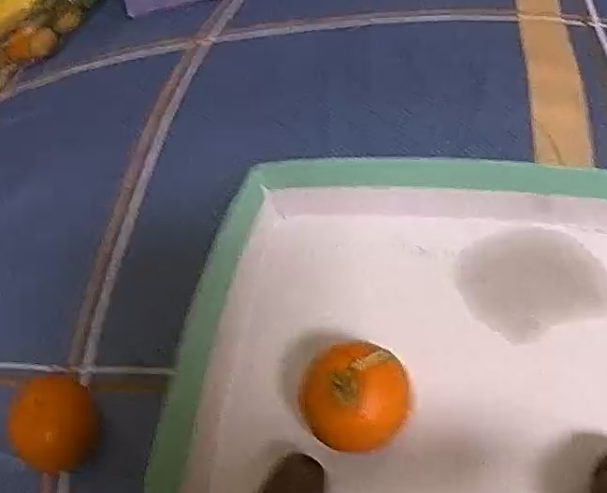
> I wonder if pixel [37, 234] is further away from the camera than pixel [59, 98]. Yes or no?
no
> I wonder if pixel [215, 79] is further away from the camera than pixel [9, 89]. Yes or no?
no
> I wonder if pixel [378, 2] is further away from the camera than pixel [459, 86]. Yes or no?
yes
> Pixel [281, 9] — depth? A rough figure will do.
approx. 0.36 metres
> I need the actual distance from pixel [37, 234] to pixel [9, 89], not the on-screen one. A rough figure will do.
approx. 0.20 metres
